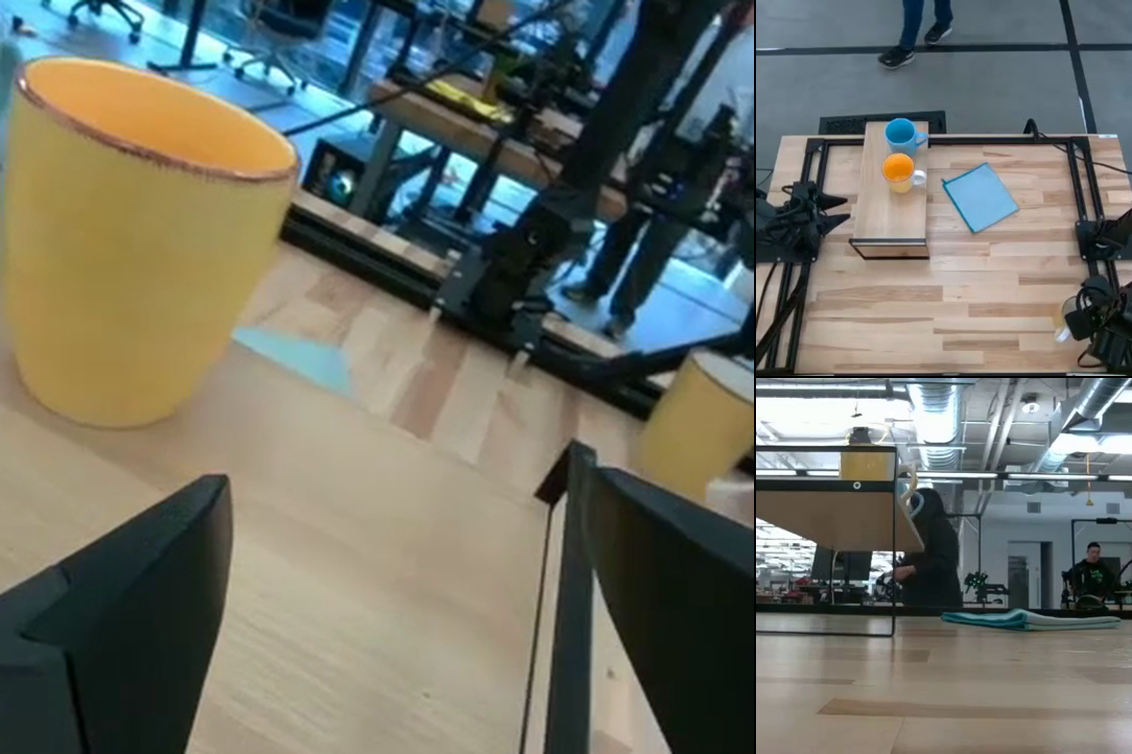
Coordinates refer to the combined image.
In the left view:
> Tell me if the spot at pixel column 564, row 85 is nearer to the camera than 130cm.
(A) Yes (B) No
(B) No
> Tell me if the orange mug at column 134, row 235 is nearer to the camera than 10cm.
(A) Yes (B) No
(B) No
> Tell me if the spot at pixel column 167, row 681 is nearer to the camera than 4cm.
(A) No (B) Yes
(A) No
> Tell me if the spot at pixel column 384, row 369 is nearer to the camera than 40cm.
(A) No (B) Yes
(A) No
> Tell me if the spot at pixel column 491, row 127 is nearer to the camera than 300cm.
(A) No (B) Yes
(B) Yes
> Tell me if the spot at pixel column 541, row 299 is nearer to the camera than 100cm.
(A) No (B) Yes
(B) Yes
